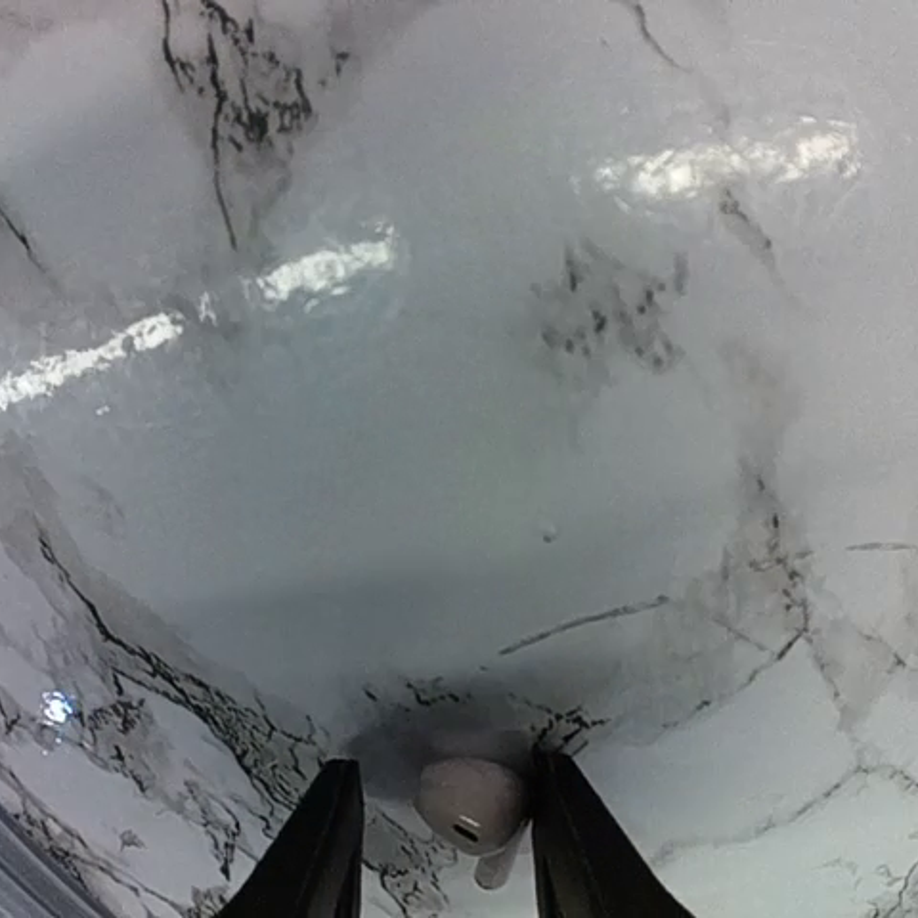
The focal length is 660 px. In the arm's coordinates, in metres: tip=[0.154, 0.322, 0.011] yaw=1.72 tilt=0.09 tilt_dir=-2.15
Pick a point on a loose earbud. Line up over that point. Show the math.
Loose earbud: pixel (469, 804)
Spot straight below the gripper: (450, 789)
Error right in the image ≈ 0.004 m
Error up in the image ≈ 0.004 m
Image right, in the arm's axes = (cos(yaw), sin(yaw)) = (cos(1.72), sin(1.72)) = (-0.149, 0.989)
Image up, in the arm's axes = (-sin(yaw), cos(yaw)) = (-0.989, -0.149)
Move = error right * image right + error up * image up = 0.004 * (-0.149, 0.989) + 0.004 * (-0.989, -0.149) = (-0.005, 0.003) m
Target = tip + move = (0.154, 0.322) + (-0.005, 0.003) = (0.149, 0.325) m
Distance to move = sqrt((-0.005)^2 + 0.003^2) = 0.006 m
Lined up before the move (within 0.02 m)? 0.006 < 0.02, so yes
